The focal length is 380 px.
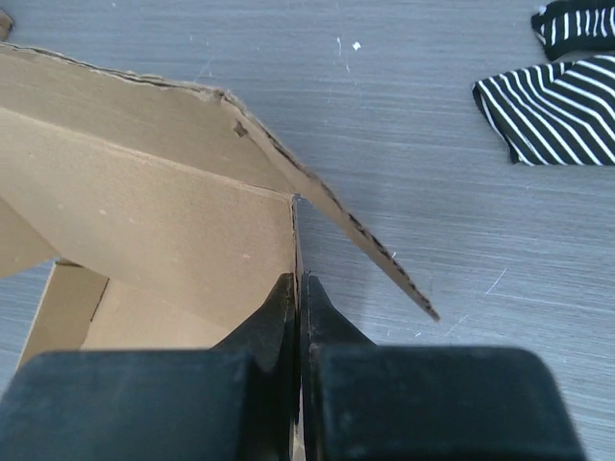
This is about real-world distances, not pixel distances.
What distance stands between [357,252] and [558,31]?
0.844 feet

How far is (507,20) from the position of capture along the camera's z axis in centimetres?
34.6

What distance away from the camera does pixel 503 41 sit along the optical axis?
0.34 metres

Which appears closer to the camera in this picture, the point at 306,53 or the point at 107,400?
the point at 107,400

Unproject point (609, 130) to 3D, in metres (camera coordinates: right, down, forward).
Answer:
(0.242, -0.082, 0.293)

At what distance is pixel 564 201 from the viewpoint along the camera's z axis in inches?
12.74

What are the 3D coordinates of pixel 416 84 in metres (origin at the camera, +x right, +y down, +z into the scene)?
(0.108, -0.142, 0.356)

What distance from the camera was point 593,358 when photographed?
0.31 metres

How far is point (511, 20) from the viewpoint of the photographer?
0.34 meters

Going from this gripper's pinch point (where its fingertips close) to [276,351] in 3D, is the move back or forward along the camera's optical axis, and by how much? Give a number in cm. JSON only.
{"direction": "back", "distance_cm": 7.4}

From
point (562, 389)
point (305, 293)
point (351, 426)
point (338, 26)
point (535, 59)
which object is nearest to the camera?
point (351, 426)

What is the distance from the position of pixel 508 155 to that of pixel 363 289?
0.18 metres

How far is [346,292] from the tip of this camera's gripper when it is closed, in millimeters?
208

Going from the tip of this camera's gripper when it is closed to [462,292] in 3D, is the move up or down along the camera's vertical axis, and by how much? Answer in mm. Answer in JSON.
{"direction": "down", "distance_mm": 33}

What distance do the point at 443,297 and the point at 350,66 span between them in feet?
0.78

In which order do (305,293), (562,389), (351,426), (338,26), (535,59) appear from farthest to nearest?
(338,26) > (535,59) > (562,389) > (305,293) > (351,426)

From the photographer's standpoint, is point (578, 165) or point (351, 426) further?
point (578, 165)

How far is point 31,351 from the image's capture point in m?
0.34

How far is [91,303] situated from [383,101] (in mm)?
353

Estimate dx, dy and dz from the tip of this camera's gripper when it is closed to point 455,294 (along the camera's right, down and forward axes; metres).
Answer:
(0.137, 0.035, 0.184)

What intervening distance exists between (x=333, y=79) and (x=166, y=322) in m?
0.29

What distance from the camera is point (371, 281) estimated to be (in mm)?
347

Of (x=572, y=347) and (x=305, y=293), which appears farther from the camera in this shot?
(x=572, y=347)

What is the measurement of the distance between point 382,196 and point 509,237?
0.12m

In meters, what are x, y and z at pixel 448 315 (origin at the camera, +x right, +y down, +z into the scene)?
(0.129, 0.071, 0.332)

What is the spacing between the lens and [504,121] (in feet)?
1.06

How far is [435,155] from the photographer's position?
0.35 metres
